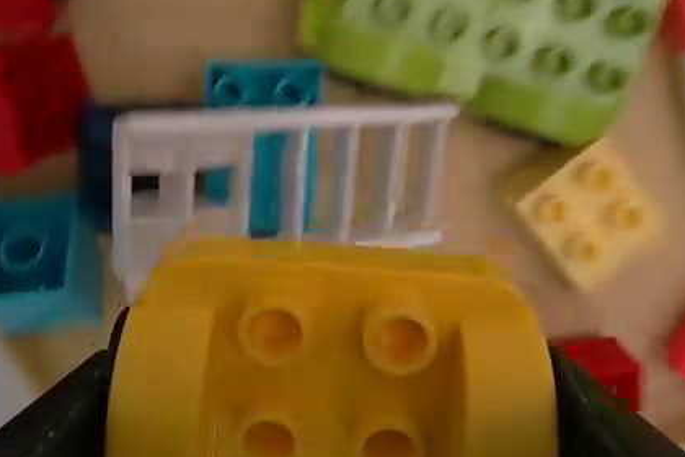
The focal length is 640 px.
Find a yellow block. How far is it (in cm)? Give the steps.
Location: (312, 394)
Opposite edges: (111, 390), (553, 390)
Size in the image = 553 - 111 = 442 px
True size ~ 5.5 cm
Distance from the camera = focal length * true size / size in the image = 640 * 5.5 / 442 = 8.0 cm
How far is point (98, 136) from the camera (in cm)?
18.4
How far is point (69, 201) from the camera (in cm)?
19.3
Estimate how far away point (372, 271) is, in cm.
8.5
